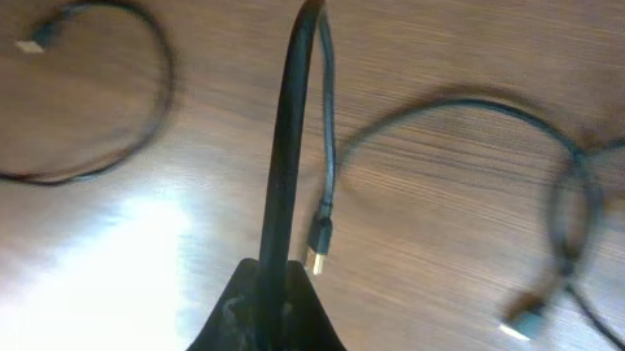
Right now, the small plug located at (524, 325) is 28.4 centimetres from the gripper tips.
